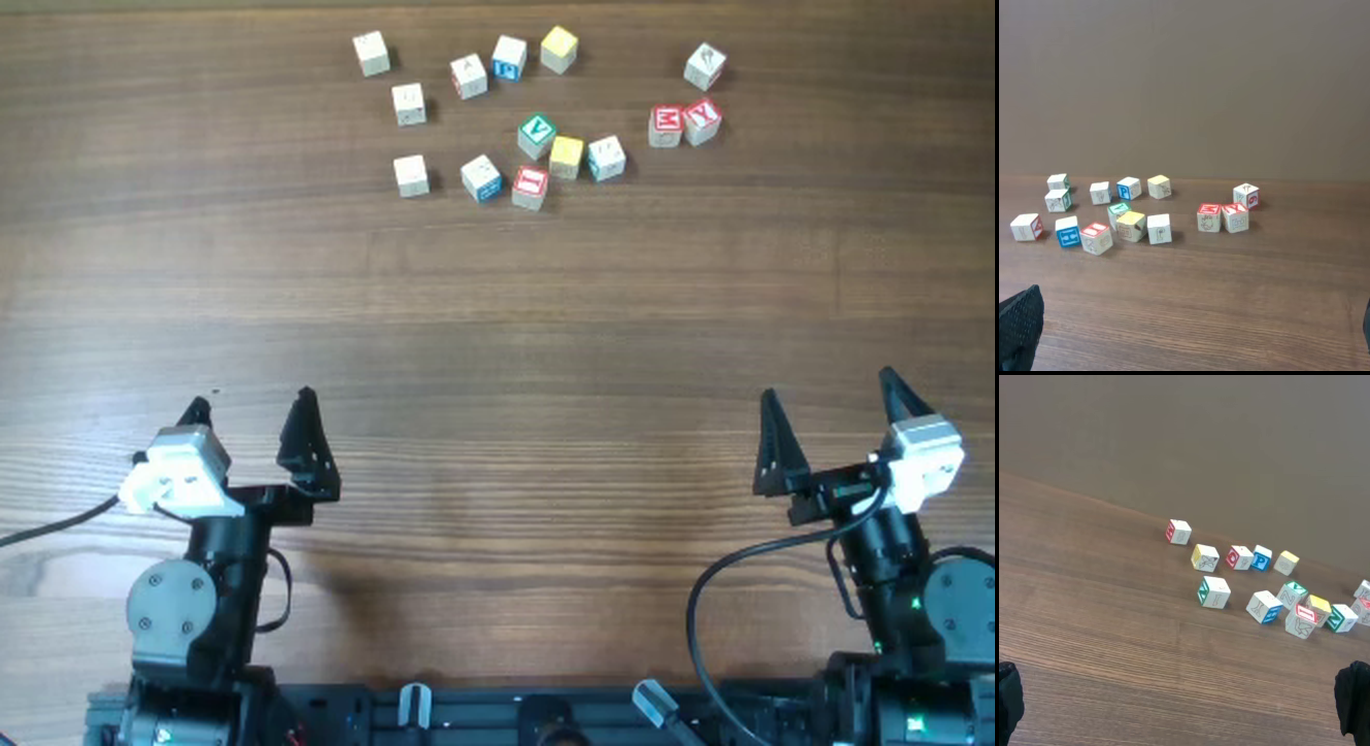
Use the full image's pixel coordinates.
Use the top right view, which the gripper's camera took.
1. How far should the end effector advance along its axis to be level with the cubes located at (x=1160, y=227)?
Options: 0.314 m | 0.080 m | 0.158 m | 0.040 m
0.314 m
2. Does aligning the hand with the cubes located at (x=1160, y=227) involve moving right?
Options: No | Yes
No
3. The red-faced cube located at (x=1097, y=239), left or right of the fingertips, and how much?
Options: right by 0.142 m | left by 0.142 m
left by 0.142 m
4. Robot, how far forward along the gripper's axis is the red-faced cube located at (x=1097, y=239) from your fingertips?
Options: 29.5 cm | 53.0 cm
29.5 cm
